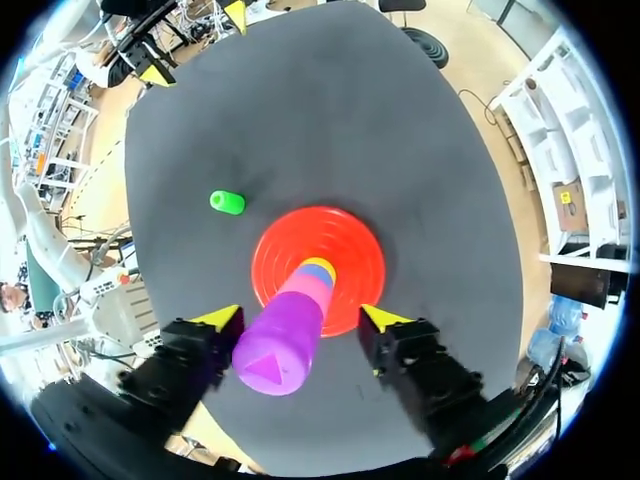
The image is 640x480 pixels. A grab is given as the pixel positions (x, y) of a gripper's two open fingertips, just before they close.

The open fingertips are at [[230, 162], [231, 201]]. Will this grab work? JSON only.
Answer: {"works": false, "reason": "finger_hits_object"}

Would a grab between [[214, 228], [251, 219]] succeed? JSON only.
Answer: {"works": false, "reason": "misses"}

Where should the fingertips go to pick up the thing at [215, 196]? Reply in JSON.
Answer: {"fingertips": [[226, 220], [235, 186]]}

